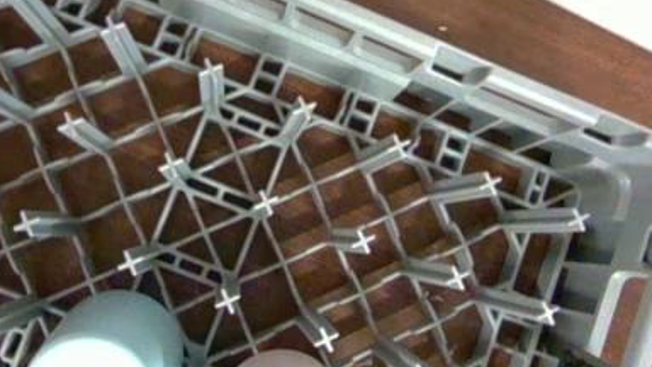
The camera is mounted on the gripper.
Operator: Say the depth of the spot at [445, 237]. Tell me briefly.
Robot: The camera is 38.1 cm from the spot at [445, 237].
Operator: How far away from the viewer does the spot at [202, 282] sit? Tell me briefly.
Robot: It's 34.2 cm away.
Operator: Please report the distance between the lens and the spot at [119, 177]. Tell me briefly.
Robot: The spot at [119, 177] sits about 34.7 cm away.
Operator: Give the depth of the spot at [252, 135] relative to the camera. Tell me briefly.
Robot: I'd say 36.1 cm.
